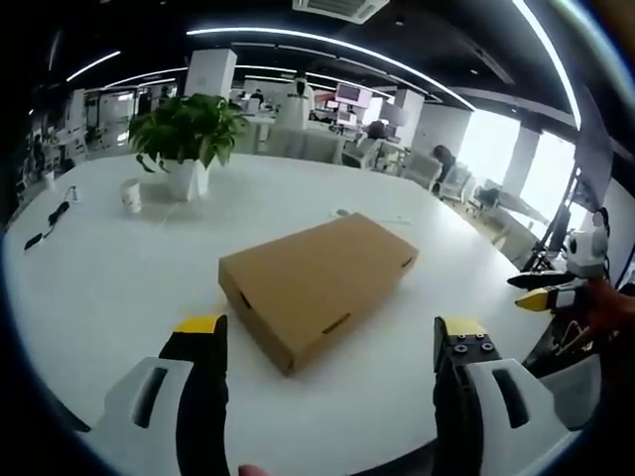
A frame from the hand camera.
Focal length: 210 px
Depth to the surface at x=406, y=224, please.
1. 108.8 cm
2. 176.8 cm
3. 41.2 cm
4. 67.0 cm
4
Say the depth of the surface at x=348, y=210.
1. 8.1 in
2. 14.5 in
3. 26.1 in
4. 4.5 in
3
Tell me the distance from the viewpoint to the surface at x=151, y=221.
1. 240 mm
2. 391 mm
2
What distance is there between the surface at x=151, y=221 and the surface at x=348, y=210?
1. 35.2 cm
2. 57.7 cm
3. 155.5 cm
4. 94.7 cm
2
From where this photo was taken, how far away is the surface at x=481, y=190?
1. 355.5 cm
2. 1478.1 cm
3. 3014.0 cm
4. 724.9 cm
1
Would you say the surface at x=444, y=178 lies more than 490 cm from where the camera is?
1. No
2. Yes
1
